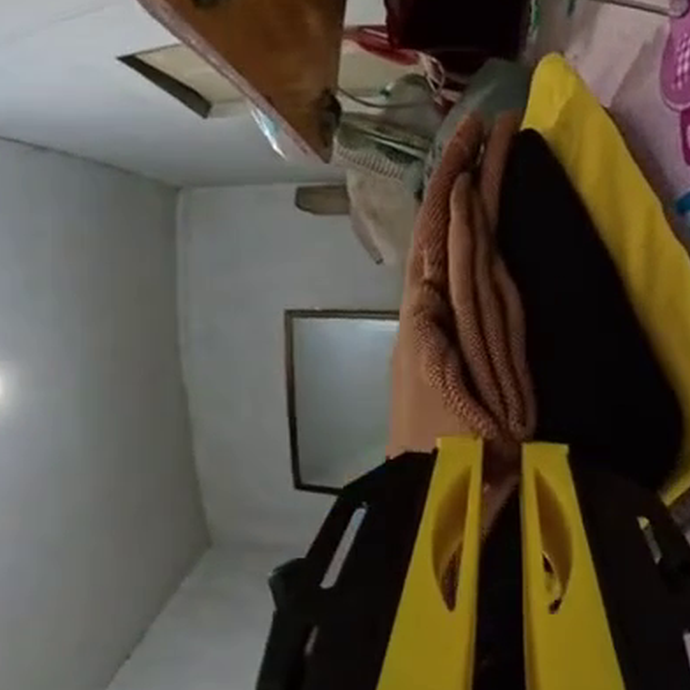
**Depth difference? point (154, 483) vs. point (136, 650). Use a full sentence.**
Point (154, 483) is farther from the camera than point (136, 650) by 89 centimeters.

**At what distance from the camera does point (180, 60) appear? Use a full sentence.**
Relative to the camera, point (180, 60) sits at a depth of 236 centimeters.

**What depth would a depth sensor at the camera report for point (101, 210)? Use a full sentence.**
From the look of it, point (101, 210) is 427 centimeters from the camera.

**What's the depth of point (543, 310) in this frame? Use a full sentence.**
Looking through the camera, point (543, 310) is about 26 centimeters away.

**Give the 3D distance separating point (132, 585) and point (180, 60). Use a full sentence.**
A straight line from point (132, 585) to point (180, 60) would be 437 centimeters long.

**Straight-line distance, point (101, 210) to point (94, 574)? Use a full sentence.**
Going straight from point (101, 210) to point (94, 574) covers 310 centimeters.

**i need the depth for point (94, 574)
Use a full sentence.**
The distance between the lens and point (94, 574) is 393 centimeters.

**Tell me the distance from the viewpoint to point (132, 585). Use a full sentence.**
Measured from the camera, point (132, 585) is 442 centimeters away.

